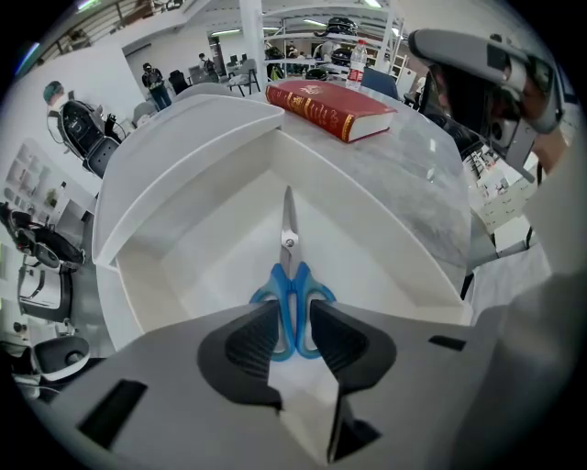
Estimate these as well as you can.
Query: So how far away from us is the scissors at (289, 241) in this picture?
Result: ~12.1cm.
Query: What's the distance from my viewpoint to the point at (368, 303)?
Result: ~10.5cm.
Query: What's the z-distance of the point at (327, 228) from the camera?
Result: ~13.0cm.
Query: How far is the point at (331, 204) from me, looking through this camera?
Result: ~11.8cm.
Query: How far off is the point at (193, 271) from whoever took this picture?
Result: ~11.0cm.
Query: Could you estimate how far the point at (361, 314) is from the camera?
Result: ~6.8cm.
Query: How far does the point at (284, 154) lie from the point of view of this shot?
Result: ~11.5cm.
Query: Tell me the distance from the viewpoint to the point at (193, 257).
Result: ~11.4cm.
